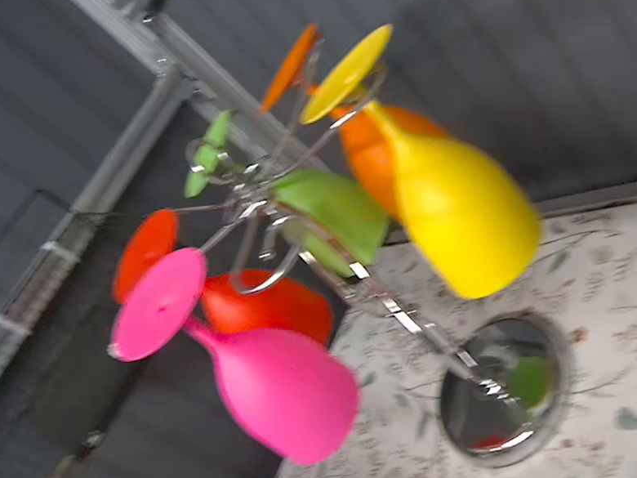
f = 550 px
Am I right that pixel (4, 89) is closer to the camera than pixel (217, 346), or not?
1. No 2. Yes
-> 1
Which sits further from the lens, pixel (73, 95) or pixel (573, 292)?
1. pixel (73, 95) 2. pixel (573, 292)
-> 1
Find the real distance, not the image one, between pixel (292, 475) and pixel (573, 292).
1. 194 cm 2. 414 cm 3. 91 cm 4. 43 cm
-> 4
Pixel (217, 346) is how far from pixel (146, 91)?
1. 48 cm 2. 22 cm 3. 223 cm 4. 103 cm
-> 1
Estimate how far from the lens pixel (292, 475) is.
1. 72 cm 2. 26 cm 3. 43 cm 4. 120 cm
-> 1
